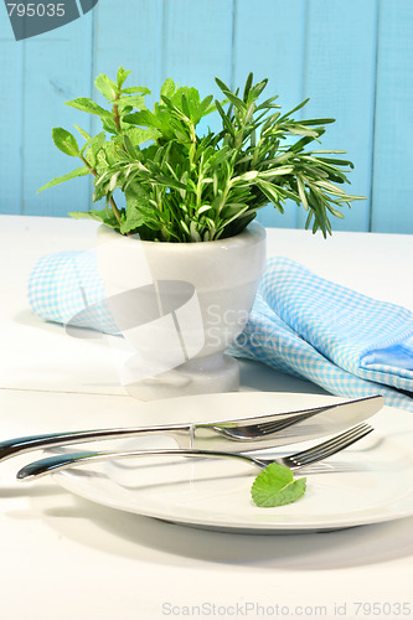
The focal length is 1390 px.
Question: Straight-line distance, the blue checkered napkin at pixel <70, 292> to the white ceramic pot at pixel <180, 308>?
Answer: 20.6cm

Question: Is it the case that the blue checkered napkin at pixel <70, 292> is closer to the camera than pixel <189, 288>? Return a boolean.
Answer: false

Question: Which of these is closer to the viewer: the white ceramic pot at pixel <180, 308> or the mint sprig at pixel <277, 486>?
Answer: The mint sprig is closest.

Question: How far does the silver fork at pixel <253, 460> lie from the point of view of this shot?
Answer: I'd estimate 74.3cm.

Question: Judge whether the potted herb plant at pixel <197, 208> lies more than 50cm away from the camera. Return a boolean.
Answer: true

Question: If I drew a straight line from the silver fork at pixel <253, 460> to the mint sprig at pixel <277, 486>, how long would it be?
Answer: About 2.7cm, straight-line.

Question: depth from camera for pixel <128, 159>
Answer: Roughly 84.8cm.

